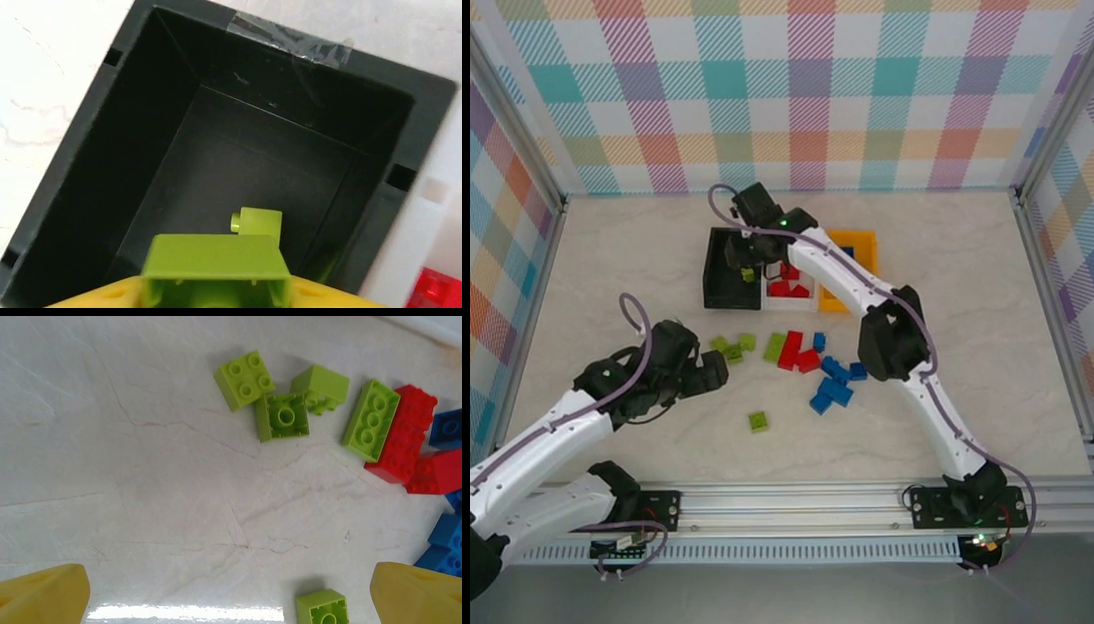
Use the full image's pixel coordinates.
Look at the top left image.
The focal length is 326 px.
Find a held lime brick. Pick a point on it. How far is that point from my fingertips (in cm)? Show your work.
Where the fingertips would meet: pixel (211, 292), depth ≈ 9.3 cm
Held lime brick: pixel (216, 297), depth ≈ 7.8 cm
Ahead = object depth - fingertip depth = 7.8 - 9.3 = -1.5 cm
Right of the fingertips ≈ 0.1 cm
Down from the fingertips ≈ -0.4 cm
Straight-line distance = √(ahead² + right² + down²) = √((-1.5)² + 0.1² + (-0.4)²) = 1.6 cm
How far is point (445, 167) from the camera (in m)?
0.096
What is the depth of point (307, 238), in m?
0.172
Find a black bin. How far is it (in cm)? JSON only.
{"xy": [111, 169], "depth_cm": 15.3}
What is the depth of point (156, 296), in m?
0.077
